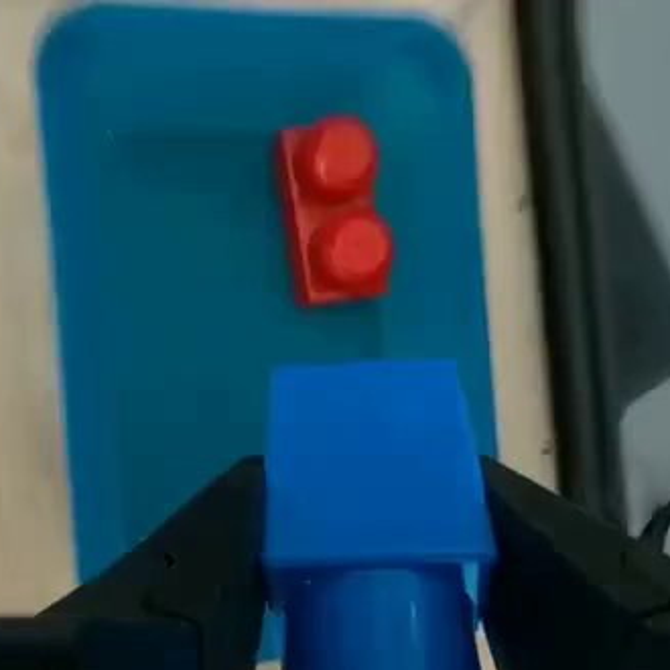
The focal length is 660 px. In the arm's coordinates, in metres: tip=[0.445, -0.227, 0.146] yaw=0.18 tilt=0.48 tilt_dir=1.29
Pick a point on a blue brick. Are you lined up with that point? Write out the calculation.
Blue brick: at (376, 478)
Spot straight below the gripper: (362, 480)
Error right in the image ≈ -0.004 m
Error up in the image ≈ 0.003 m
Image right, in the arm's axes = (cos(yaw), sin(yaw)) = (cos(0.18), sin(0.18)) = (0.984, 0.179)
Image up, in the arm's axes = (-sin(yaw), cos(yaw)) = (-0.179, 0.984)
Move = error right · image right + error up · image up = -0.004 · (0.984, 0.179) + 0.003 · (-0.179, 0.984) = (-0.004, 0.002) m
Target = tip + move = (0.445, -0.227) + (-0.004, 0.002) = (0.441, -0.225) m
Distance to move = √((-0.004)² + 0.002²) = 0.004 m
Lined up (within 0.02 m)? 0.004 < 0.02, so yes
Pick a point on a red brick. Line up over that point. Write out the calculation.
Red brick: at (336, 210)
Spot straight below the gripper: (362, 480)
Error right in the image ≈ 0.028 m, after correcting for the viewing angle (in raw pixels, the point is left of the landing spot)
Error up in the image ≈ 0.081 m
Image right, in the arm's axes = (cos(yaw), sin(yaw)) = (cos(0.18), sin(0.18)) = (0.984, 0.179)
Image up, in the arm's axes = (-sin(yaw), cos(yaw)) = (-0.179, 0.984)
Move = error right · image right + error up · image up = 0.028 · (0.984, 0.179) + 0.081 · (-0.179, 0.984) = (0.013, 0.085) m
Target = tip + move = (0.445, -0.227) + (0.013, 0.085) = (0.458, -0.142) m
Distance to move = √(0.013² + 0.085²) = 0.086 m
Lined up already (within 0.02 m)? 0.086 ≥ 0.02, so no
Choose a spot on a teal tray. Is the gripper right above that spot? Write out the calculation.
Teal tray: at (135, 305)
Spot straight below the gripper: (362, 480)
Error right in the image ≈ -0.040 m
Error up in the image ≈ 0.050 m
Image right, in the arm's axes = (cos(yaw), sin(yaw)) = (cos(0.18), sin(0.18)) = (0.984, 0.179)
Image up, in the arm's axes = (-sin(yaw), cos(yaw)) = (-0.179, 0.984)
Move = error right · image right + error up · image up = -0.040 · (0.984, 0.179) + 0.050 · (-0.179, 0.984) = (-0.048, 0.042) m
Target = tip + move = (0.445, -0.227) + (-0.048, 0.042) = (0.397, -0.185) m
Distance to move = √((-0.048)² + 0.042²) = 0.064 m
Lined up (within 0.02 m)? 0.064 ≥ 0.02, so no
